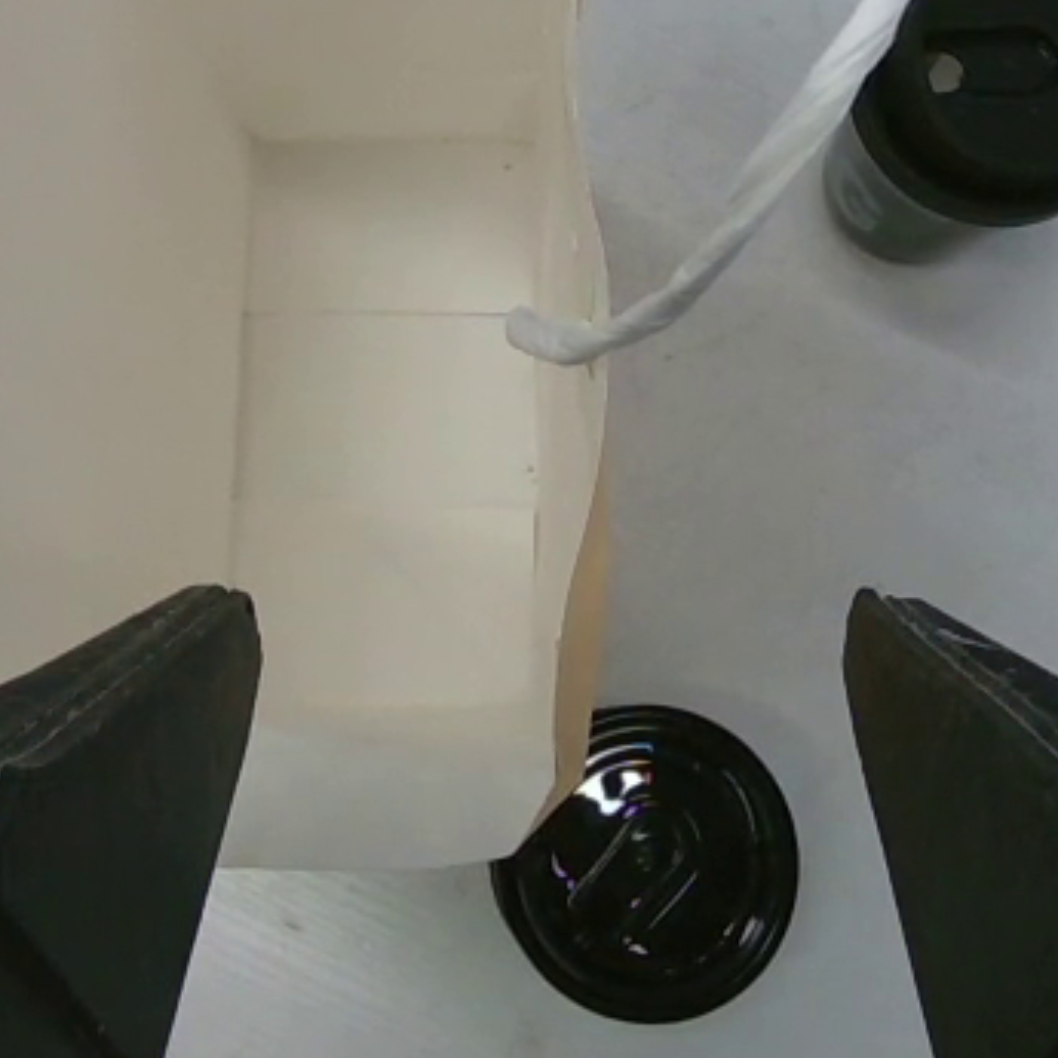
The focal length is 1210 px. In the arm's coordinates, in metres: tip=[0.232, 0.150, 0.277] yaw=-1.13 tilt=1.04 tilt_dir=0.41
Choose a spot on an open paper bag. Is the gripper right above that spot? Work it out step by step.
Open paper bag: pixel (191, 283)
Where the gripper would land: (498, 587)
Error right in the image ≈ -0.096 m
Error up in the image ≈ 0.090 m
Image right, in the arm's axes = (cos(yaw), sin(yaw)) = (cos(-1.13), sin(-1.13)) = (0.427, -0.904)
Image up, in the arm's axes = (-sin(yaw), cos(yaw)) = (0.904, 0.427)
Move = error right × image right + error up × image up = -0.096 × (0.427, -0.904) + 0.090 × (0.904, 0.427) = (0.040, 0.125) m
Goal = tip + move = (0.232, 0.150) + (0.040, 0.125) = (0.272, 0.275) m
Length of the move = √(0.040² + 0.125²) = 0.131 m
Lined up (within 0.02 m)? 0.131 ≥ 0.02, so no
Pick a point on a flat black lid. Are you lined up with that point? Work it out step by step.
Flat black lid: pixel (642, 860)
Where the gripper would land: (498, 587)
Error right in the image ≈ 0.044 m
Error up in the image ≈ -0.083 m
Image right, in the arm's axes = (cos(yaw), sin(yaw)) = (cos(-1.13), sin(-1.13)) = (0.427, -0.904)
Image up, in the arm's axes = (-sin(yaw), cos(yaw)) = (0.904, 0.427)
Move = error right × image right + error up × image up = 0.044 × (0.427, -0.904) + (-0.083) × (0.904, 0.427) = (-0.056, -0.075) m
Goal = tip + move = (0.232, 0.150) + (-0.056, -0.075) = (0.176, 0.075) m
Length of the move = √((-0.056)² + (-0.075)²) = 0.094 m
Lined up (within 0.02 m)? 0.094 ≥ 0.02, so no
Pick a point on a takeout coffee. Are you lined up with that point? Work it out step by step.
Takeout coffee: pixel (989, 102)
Where the gripper would land: (498, 587)
Error right in the image ≈ 0.142 m
Error up in the image ≈ 0.141 m
Image right, in the arm's axes = (cos(yaw), sin(yaw)) = (cos(-1.13), sin(-1.13)) = (0.427, -0.904)
Image up, in the arm's axes = (-sin(yaw), cos(yaw)) = (0.904, 0.427)
Move = error right × image right + error up × image up = 0.142 × (0.427, -0.904) + 0.141 × (0.904, 0.427) = (0.188, -0.068) m
Goal = tip + move = (0.232, 0.150) + (0.188, -0.068) = (0.420, 0.082) m
Length of the move = √(0.188² + (-0.068)²) = 0.200 m
Lined up (within 0.02 m)? 0.200 ≥ 0.02, so no
